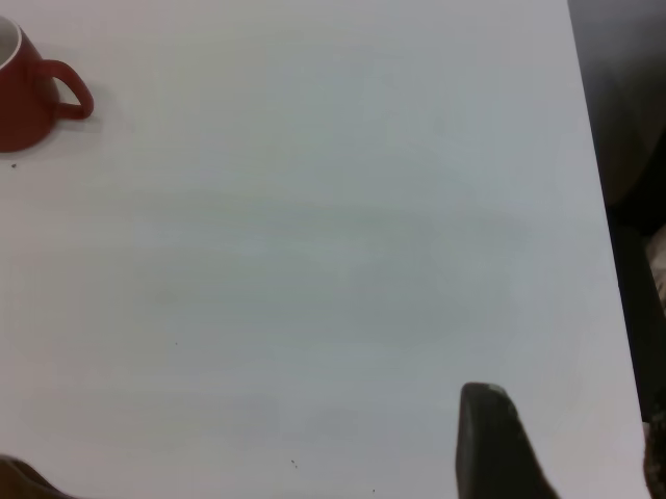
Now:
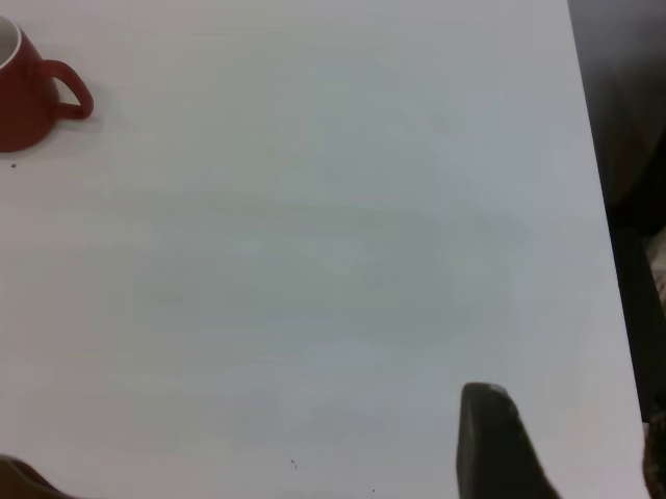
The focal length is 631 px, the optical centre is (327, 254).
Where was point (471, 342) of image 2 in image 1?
[471, 342]
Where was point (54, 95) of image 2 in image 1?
[54, 95]
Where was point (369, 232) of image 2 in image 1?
[369, 232]
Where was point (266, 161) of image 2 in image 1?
[266, 161]
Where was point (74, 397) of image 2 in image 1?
[74, 397]
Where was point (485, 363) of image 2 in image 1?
[484, 363]
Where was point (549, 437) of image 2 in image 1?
[549, 437]
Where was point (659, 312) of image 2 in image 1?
[658, 312]
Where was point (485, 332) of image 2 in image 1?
[484, 332]
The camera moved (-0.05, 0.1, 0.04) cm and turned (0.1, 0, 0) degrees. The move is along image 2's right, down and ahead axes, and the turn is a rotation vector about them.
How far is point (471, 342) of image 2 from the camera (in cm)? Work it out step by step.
In image 1: (471, 342)
Lens distortion: small
Without the rotation = (471, 342) rotated by (-0.1, 0, 0) degrees = (471, 343)
Disparity in y = 343 − 342 = 1 px, too small to triangulate
Depth by eye ≈ 49.5 cm
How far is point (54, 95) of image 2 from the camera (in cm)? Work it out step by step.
In image 1: (54, 95)
Lens distortion: small
Without the rotation = (54, 95) rotated by (-0.1, 0, 0) degrees = (54, 96)
Disparity in y = 96 − 95 = 1 px, too small to triangulate
Depth by eye ≈ 55.3 cm
